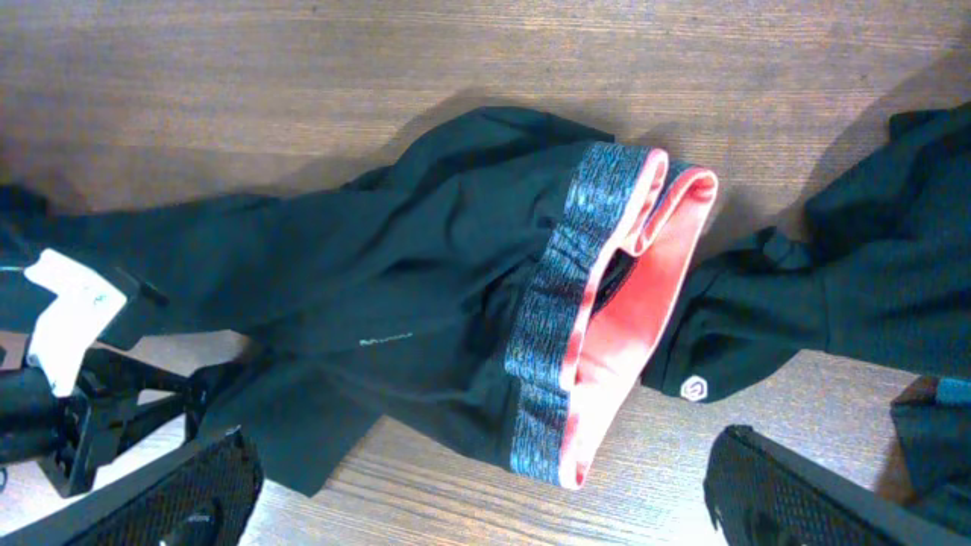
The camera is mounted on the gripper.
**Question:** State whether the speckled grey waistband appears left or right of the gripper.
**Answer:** right

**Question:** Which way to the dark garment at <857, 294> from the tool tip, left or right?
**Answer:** right

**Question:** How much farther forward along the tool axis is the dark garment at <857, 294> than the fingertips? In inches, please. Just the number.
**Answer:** 7

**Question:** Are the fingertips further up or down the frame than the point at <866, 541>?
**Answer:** up

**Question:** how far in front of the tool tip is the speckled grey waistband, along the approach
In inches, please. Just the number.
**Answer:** 8

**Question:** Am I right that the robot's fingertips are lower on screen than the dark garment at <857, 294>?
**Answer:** yes

